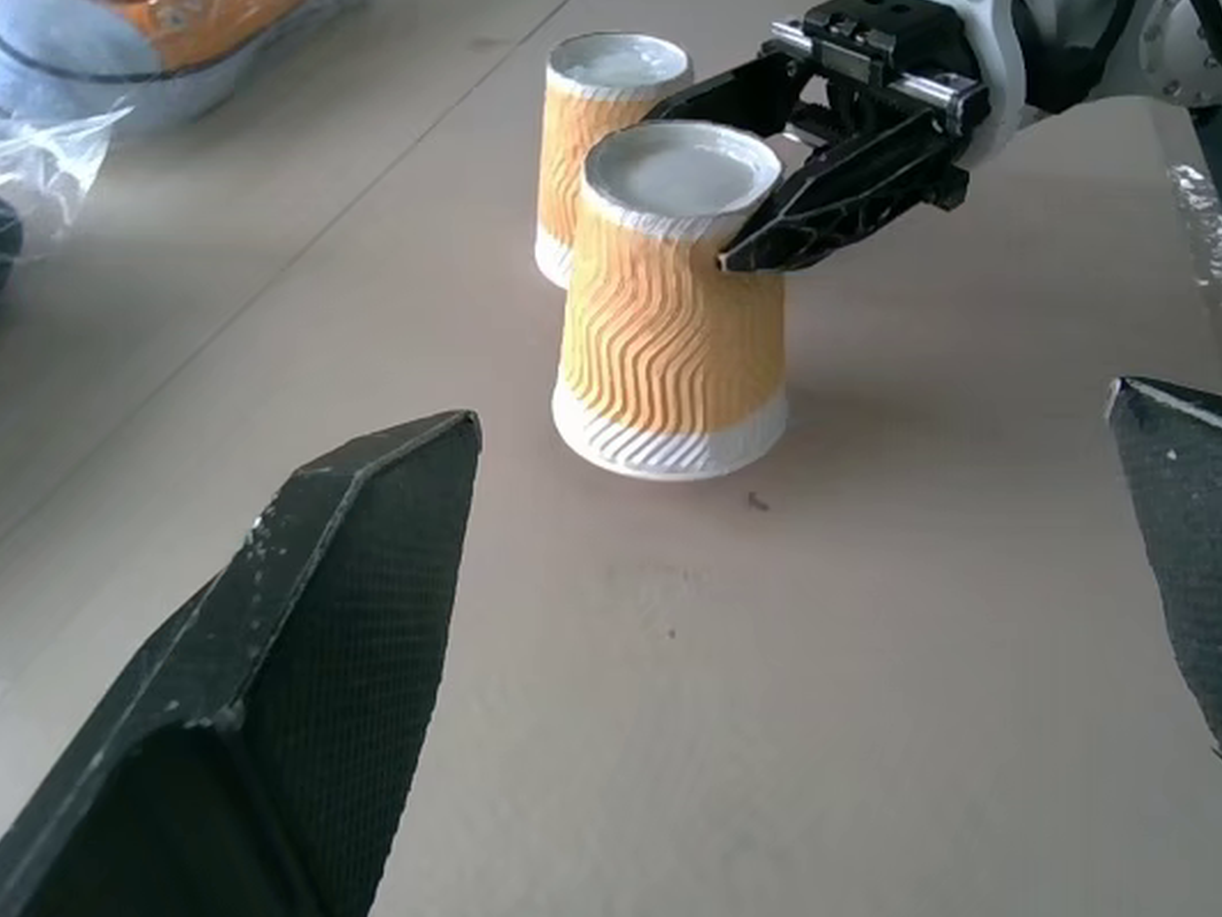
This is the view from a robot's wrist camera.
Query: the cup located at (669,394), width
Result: 6.3 cm
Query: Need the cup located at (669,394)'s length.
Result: 10.8 cm
